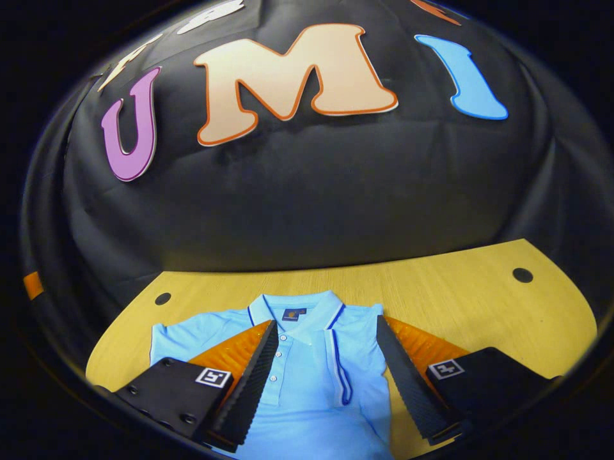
The segment joining the wooden table at pixel (x=457, y=306) and the spot at (x=174, y=161) has a length of 61.4 centimeters.
The estimated distance from the spot at (x=256, y=347) to the spot at (x=157, y=222) is 44.8 centimeters.
Comparing how far the spot at (x=185, y=345) and the spot at (x=174, y=161) are from the camera, the farther is the spot at (x=174, y=161).
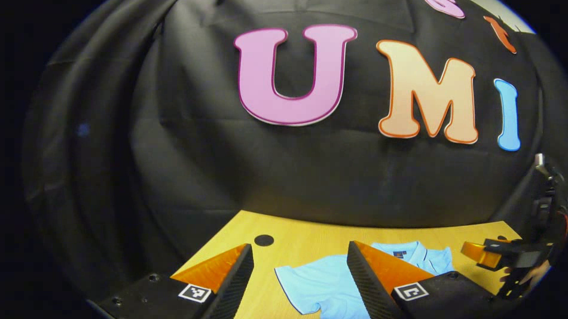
The segment joining the spot at (x=173, y=284) and the spot at (x=374, y=61) has a length of 51.3 centimeters.
The estimated distance from the spot at (x=307, y=122) to the spot at (x=414, y=219) is 45.8 centimeters.
Comparing how far the spot at (x=234, y=125) and the spot at (x=173, y=284) are from the camera, the farther is the spot at (x=234, y=125).
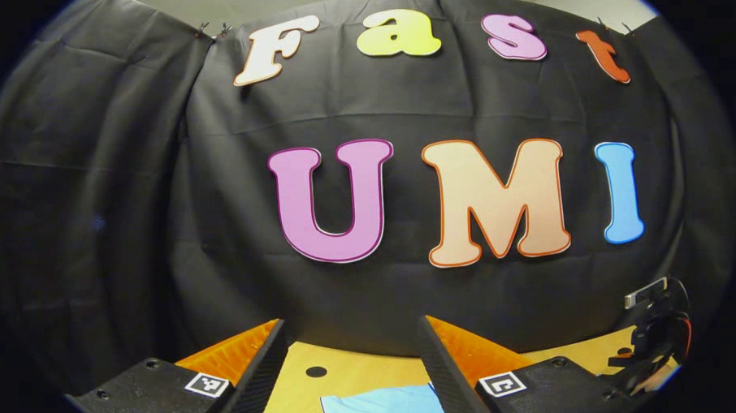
The segment joining the spot at (x=537, y=83) and the spot at (x=420, y=109) has a length of 32.7 centimeters.
The estimated distance from the spot at (x=198, y=377) to the spot at (x=181, y=109) is 94.5 centimeters.
Comparing how far the spot at (x=198, y=377) and the spot at (x=204, y=120) are from the camera, the farther is the spot at (x=204, y=120).
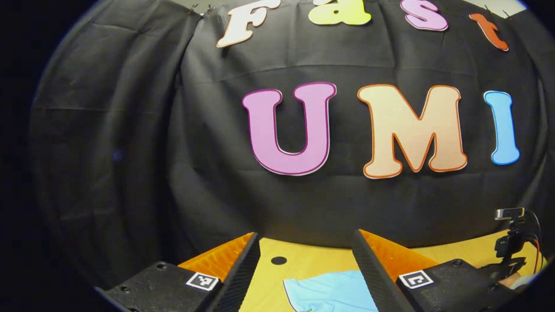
The segment joining the spot at (x=325, y=281) and the spot at (x=176, y=138) has a length of 78.2 centimeters.
The estimated distance from the spot at (x=228, y=129) to the spot at (x=201, y=103) is 18.1 centimeters.
Comparing how far the spot at (x=176, y=138) and the spot at (x=325, y=281) are from the camera, the farther is the spot at (x=176, y=138).
